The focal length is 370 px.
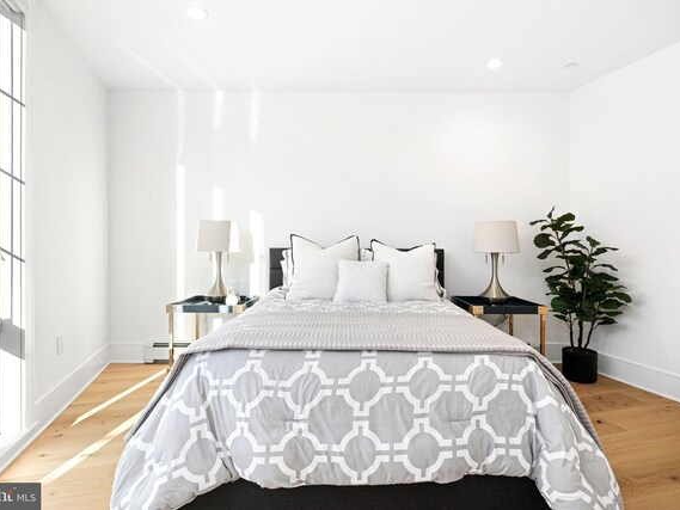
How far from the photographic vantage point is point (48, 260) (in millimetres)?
2401

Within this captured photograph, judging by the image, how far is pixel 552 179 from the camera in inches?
140

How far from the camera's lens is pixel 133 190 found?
3.45 m

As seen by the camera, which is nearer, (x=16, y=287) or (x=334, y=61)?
(x=16, y=287)

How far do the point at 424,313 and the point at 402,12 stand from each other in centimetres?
187

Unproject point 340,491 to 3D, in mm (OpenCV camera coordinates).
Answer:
(0, 881, 1389)

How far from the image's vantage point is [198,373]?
1474 mm

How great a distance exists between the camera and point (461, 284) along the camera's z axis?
357 cm

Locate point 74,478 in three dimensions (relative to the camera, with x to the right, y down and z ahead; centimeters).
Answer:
(-125, 105, 176)

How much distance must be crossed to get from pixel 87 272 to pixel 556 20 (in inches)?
152

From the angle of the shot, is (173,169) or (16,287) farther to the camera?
(173,169)

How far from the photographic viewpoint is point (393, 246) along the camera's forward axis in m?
3.53

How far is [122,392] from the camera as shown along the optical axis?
278 centimetres

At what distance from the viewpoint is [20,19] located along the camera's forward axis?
6.94ft

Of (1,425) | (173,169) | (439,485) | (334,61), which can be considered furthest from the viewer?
(173,169)

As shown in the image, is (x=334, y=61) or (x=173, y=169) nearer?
(x=334, y=61)

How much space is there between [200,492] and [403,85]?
331 cm

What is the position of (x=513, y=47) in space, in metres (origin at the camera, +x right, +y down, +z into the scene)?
(1.27, -1.53, 2.73)

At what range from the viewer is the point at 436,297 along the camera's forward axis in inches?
107

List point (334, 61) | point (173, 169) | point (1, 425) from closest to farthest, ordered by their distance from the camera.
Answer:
1. point (1, 425)
2. point (334, 61)
3. point (173, 169)

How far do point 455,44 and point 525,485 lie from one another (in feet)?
8.94

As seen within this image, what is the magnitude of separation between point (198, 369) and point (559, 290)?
9.49ft

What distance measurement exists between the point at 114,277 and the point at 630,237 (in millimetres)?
4481
